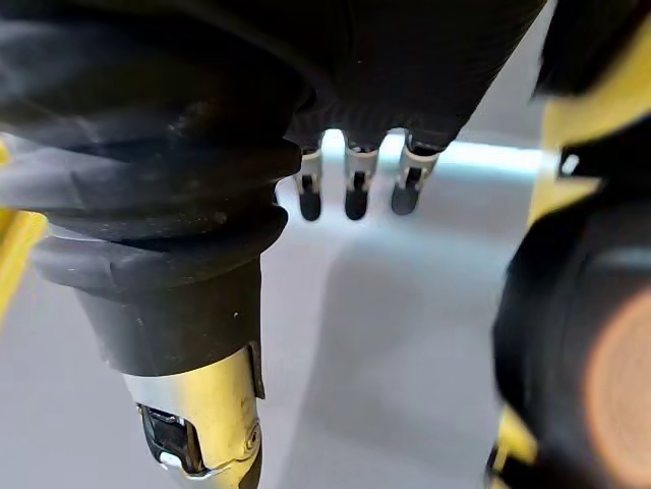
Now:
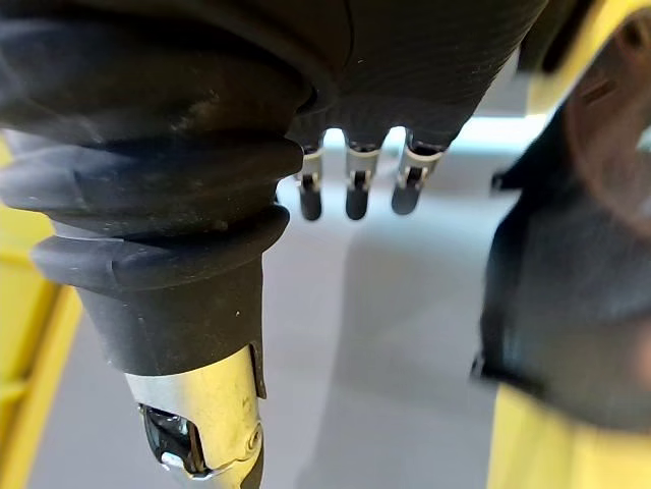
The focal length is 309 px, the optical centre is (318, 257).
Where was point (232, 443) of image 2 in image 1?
on the gripper
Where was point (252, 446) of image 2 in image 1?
on the gripper
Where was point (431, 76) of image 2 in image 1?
on the gripper
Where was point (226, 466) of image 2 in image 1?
on the gripper
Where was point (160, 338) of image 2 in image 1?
on the gripper
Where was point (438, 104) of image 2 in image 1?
on the gripper
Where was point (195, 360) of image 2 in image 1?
on the gripper
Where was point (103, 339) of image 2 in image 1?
on the gripper
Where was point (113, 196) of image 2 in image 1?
on the gripper
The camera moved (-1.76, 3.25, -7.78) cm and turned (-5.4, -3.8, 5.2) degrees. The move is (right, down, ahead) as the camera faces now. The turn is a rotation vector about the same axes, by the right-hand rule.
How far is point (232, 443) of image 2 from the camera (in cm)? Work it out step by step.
Match in image 1: it moves with the camera, so can't triangulate
Depth by eye ≈ 8.5 cm
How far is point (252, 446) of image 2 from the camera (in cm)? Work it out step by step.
Match in image 1: it moves with the camera, so can't triangulate
Depth by eye ≈ 9.2 cm
